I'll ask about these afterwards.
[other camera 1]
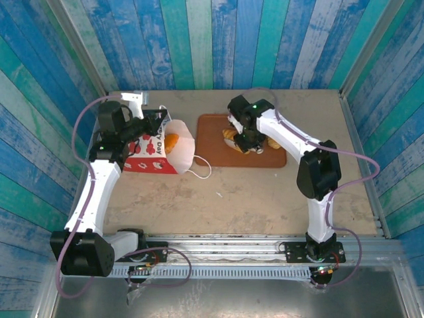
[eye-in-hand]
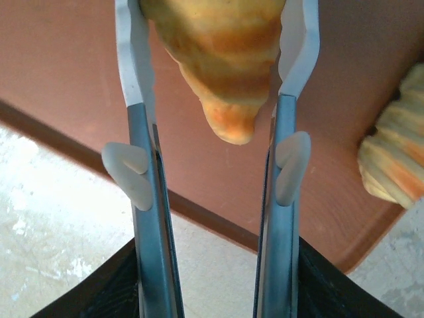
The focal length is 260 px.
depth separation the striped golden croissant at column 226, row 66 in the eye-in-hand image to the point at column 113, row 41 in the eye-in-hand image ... 0.023m
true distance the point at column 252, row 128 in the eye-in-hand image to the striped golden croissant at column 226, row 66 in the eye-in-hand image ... 0.043m
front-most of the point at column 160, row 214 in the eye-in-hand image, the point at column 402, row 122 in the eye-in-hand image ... the point at column 160, row 214 in the eye-in-hand image
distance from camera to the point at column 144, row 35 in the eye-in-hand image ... 0.111m
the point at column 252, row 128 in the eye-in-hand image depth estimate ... 0.161m
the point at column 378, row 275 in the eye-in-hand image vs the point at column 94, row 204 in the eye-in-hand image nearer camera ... the point at column 94, row 204 in the eye-in-hand image
